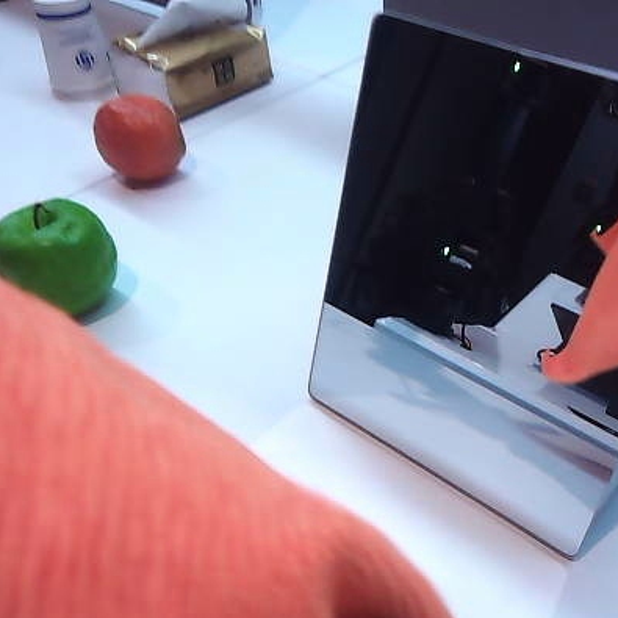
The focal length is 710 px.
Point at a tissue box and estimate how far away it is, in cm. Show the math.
Pixel: (201, 69)
Edges: (118, 81), (269, 64)
Size in pixels = √((269 - 118)² + (81 - 64)²) = 152 px
True size ≈ 15.8 cm
Depth = focal length · true size / size in pixels = 710 · 15.8 / 152 = 73.8 cm
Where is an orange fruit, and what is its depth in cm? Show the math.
Pixel: (138, 132)
Edges: (99, 151), (178, 124)
Size in pixels = √((178 - 99)² + (151 - 124)²) = 83 px
True size ≈ 7.0 cm
Depth = focal length · true size / size in pixels = 710 · 7.0 / 83 = 59.9 cm
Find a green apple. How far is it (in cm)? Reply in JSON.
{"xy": [50, 249], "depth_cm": 46.7}
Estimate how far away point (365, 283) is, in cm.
40.1
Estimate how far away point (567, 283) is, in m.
0.33
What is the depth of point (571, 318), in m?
0.34
